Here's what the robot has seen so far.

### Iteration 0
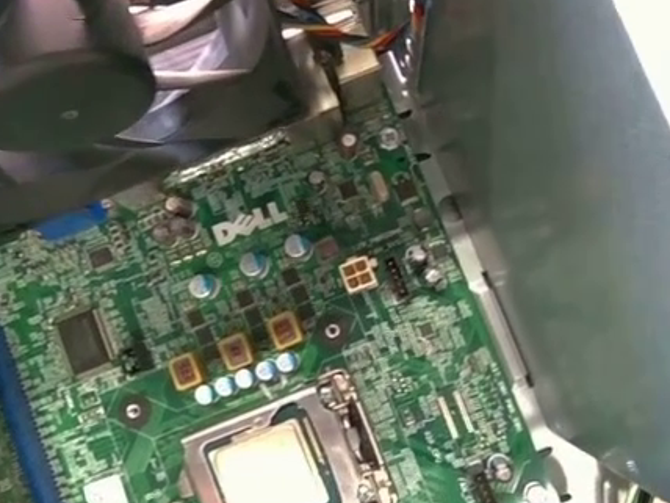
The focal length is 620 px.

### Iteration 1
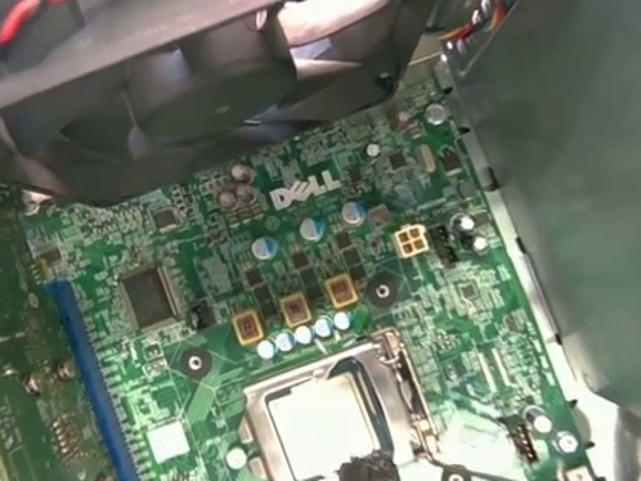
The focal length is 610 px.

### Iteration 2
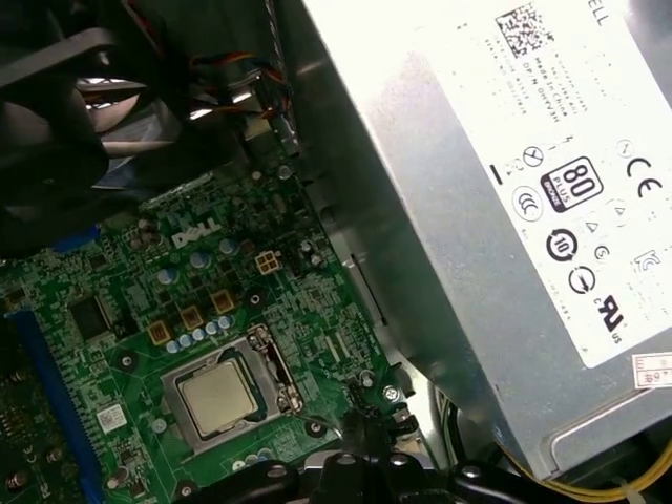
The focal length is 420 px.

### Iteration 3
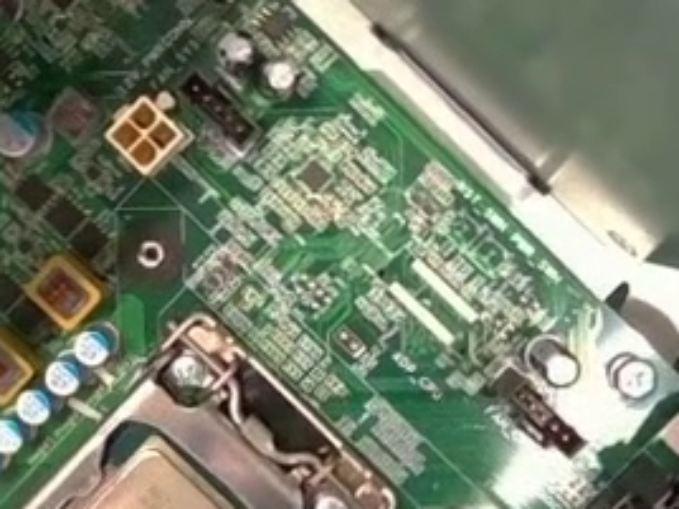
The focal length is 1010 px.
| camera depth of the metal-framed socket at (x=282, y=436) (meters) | 0.180 |
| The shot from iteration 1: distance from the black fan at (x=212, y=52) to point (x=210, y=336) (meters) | 0.135 |
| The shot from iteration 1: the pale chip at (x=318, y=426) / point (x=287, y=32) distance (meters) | 0.142 |
